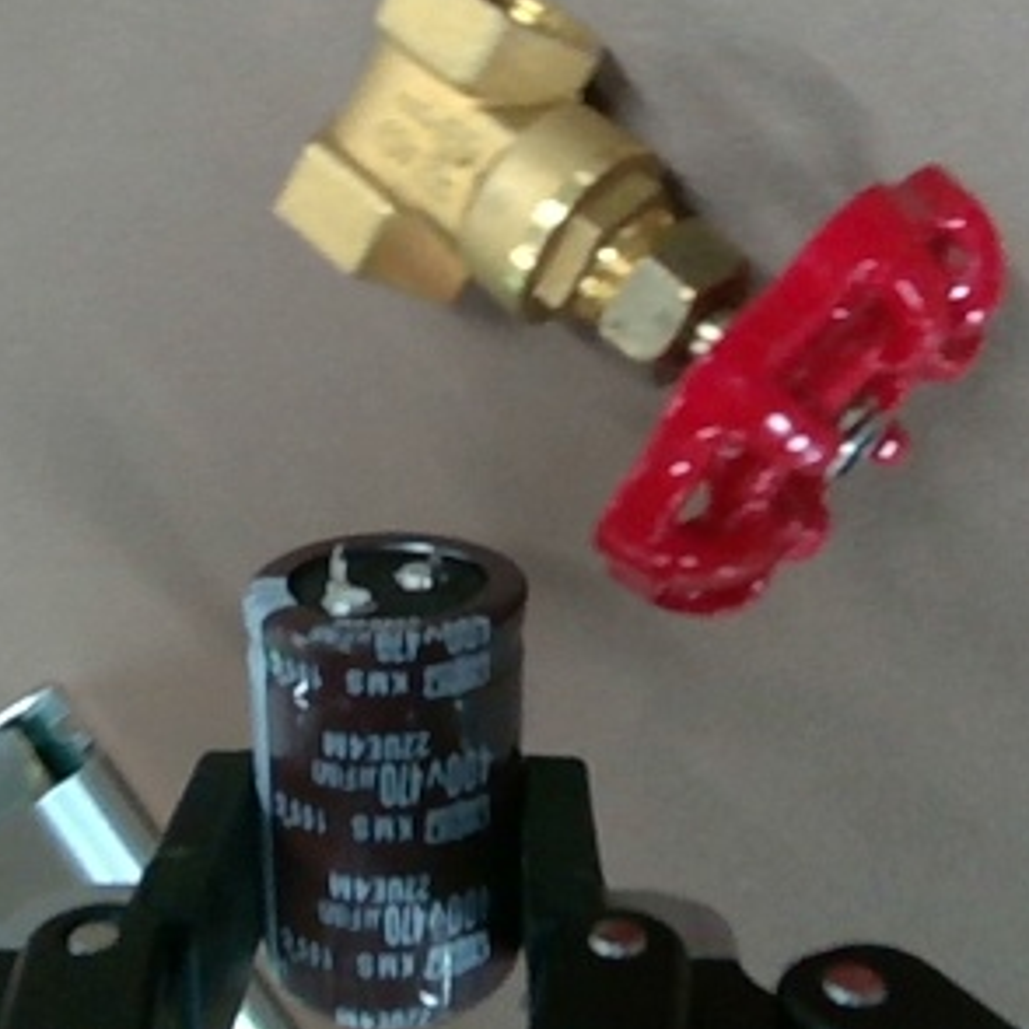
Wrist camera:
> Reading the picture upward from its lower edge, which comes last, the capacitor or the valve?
The valve.
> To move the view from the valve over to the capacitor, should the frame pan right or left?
Left.
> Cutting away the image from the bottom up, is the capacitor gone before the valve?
Yes.
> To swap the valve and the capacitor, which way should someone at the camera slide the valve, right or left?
Left.
